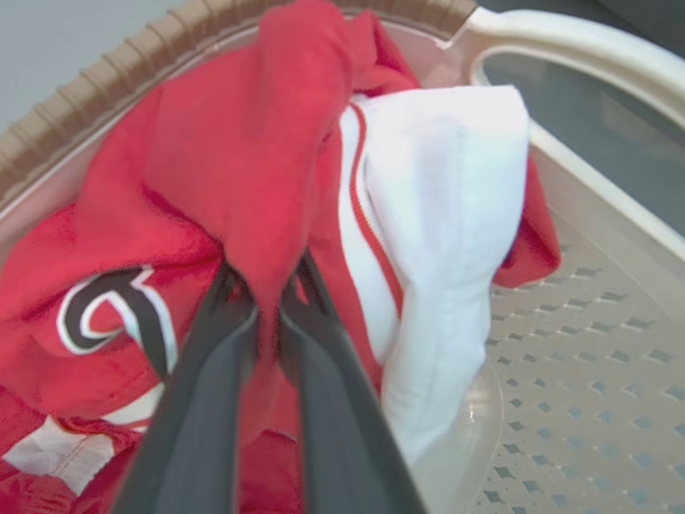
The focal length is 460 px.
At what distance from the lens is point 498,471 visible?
262 millimetres

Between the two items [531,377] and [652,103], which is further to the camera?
[531,377]

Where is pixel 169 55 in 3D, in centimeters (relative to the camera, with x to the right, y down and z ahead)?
(-3.9, -4.7, 9.8)

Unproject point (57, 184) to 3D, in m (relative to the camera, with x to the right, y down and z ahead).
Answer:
(-0.067, -0.017, 0.098)

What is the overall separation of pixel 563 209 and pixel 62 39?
0.290 meters

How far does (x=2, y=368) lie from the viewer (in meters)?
0.097

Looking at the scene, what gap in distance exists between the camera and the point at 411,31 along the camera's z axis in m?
0.129

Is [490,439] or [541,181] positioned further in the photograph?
[490,439]

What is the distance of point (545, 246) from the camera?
0.157m

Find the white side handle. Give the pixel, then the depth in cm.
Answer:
(682,96), 11.5 cm

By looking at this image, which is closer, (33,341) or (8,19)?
(33,341)

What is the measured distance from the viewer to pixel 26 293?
92mm

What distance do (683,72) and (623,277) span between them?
0.263ft

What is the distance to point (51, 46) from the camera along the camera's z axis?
25.1 centimetres

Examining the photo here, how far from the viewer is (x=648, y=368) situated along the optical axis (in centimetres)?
19.2

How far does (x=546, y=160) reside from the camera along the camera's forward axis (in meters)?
0.153

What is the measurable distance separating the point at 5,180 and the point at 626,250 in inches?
7.15

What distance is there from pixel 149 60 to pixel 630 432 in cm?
22.4
